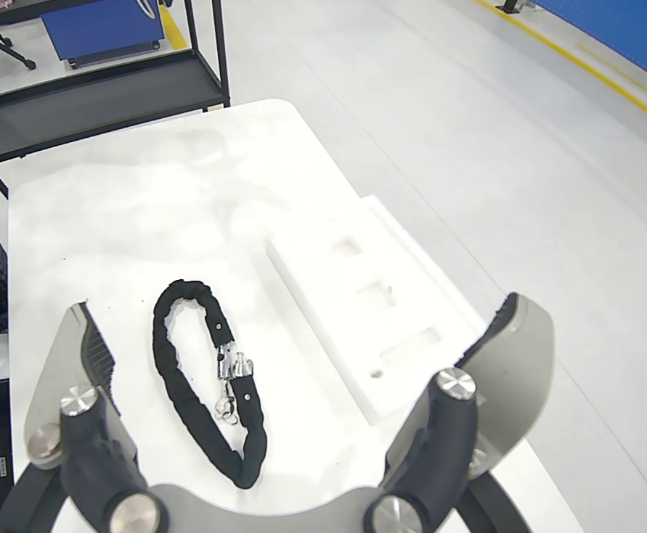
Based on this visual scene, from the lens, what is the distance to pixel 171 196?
0.604 m

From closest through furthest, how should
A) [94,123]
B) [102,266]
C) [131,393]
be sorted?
[131,393] → [102,266] → [94,123]

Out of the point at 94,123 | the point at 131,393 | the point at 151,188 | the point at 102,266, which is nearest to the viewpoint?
the point at 131,393

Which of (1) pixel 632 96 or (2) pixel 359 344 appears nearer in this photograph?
(2) pixel 359 344

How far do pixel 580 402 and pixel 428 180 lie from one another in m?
1.047

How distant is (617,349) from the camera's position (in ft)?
4.258

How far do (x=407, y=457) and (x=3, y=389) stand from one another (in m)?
0.884

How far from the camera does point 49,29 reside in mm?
1604

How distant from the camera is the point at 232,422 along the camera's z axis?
411 mm

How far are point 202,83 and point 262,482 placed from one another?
4.308 feet

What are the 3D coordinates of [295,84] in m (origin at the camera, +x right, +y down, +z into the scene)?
(-0.173, -1.036, 2.002)

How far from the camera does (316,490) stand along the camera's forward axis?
0.387 m

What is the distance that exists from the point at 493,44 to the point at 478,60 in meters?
0.313

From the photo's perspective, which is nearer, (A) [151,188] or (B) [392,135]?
(A) [151,188]

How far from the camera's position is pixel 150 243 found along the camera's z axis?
542 millimetres

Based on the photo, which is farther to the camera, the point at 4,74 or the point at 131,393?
the point at 4,74

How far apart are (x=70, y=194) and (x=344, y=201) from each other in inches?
19.58

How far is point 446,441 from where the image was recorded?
0.237 feet

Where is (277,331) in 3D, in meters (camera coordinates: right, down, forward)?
(-0.069, 0.093, 0.488)

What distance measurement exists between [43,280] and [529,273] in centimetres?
157.2

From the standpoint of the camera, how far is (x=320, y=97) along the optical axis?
1.957 meters

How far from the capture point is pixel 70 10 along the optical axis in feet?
5.237

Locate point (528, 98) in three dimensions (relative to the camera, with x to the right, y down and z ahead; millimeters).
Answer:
(1217, -1005, 2202)
